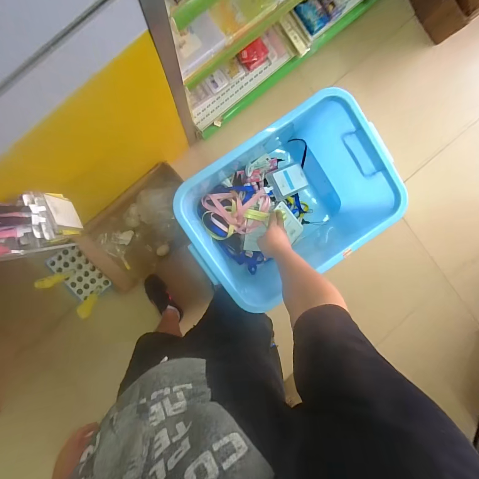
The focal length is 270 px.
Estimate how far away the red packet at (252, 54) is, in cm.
105.7
